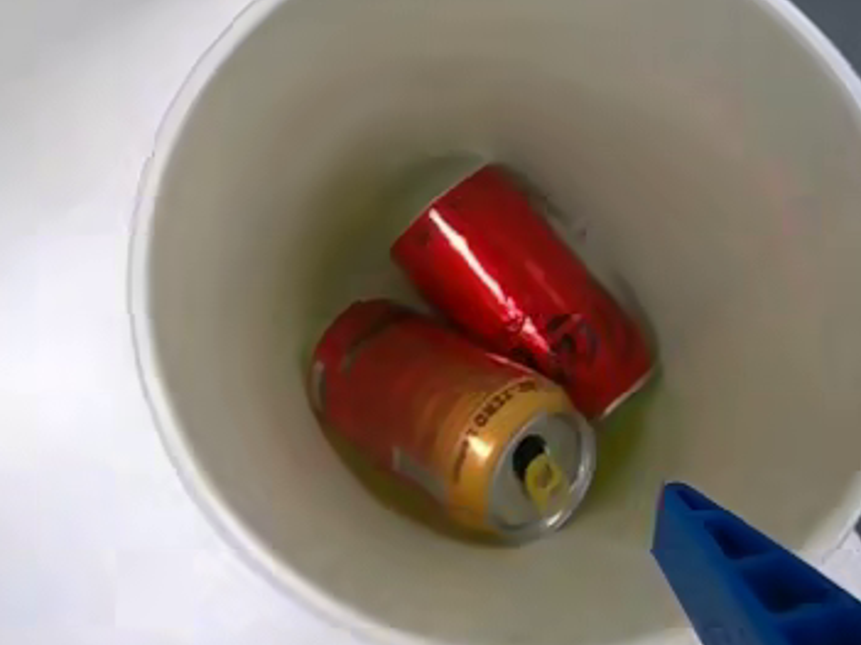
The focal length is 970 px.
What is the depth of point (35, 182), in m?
0.532
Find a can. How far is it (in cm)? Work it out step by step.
Location: (494, 253)
Edges: (426, 201), (648, 379)
Size in the image = √((648 − 426)² + (379 − 201)²) = 285 px
Real size ≈ 11.9 cm
Distance = focal length × real size ÷ size in the image = 970 × 11.9 ÷ 285 = 40.5 cm
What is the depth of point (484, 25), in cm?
32.5
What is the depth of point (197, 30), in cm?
53.8
